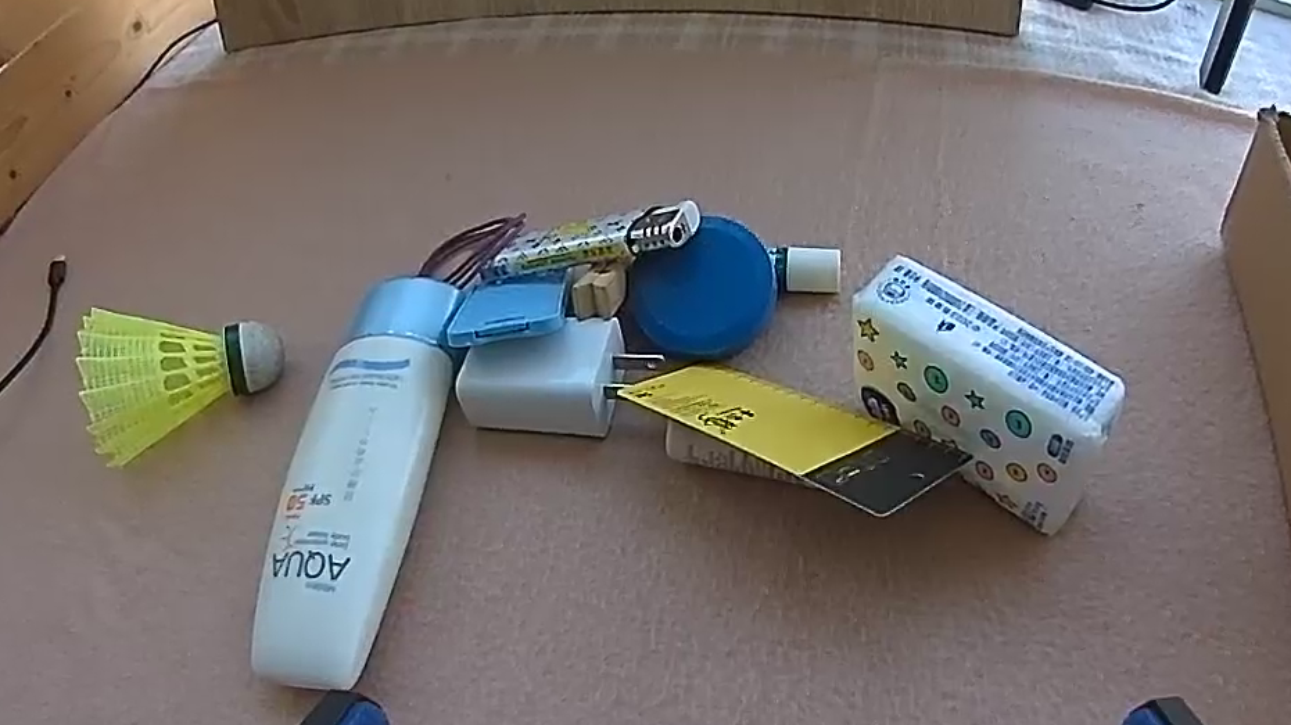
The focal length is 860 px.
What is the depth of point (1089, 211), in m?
0.33
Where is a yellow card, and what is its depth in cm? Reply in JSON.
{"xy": [760, 415], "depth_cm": 24.2}
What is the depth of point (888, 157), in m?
0.35
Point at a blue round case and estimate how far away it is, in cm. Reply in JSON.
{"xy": [703, 287], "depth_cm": 27.8}
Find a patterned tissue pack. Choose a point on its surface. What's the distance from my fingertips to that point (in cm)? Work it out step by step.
Where the fingertips would meet: at (756, 687), depth ≈ 12.9 cm
Patterned tissue pack: at (981, 386), depth ≈ 20.9 cm
Ahead = object depth - fingertip depth = 20.9 - 12.9 = 8.0 cm
Right of the fingertips ≈ 5.7 cm
Down from the fingertips ≈ -5.3 cm
Total distance = √(ahead² + right² + down²) = √(8.0² + 5.7² + (-5.3)²) = 11.2 cm
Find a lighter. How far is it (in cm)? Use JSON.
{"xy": [595, 240], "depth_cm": 27.3}
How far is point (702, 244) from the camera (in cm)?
27.9
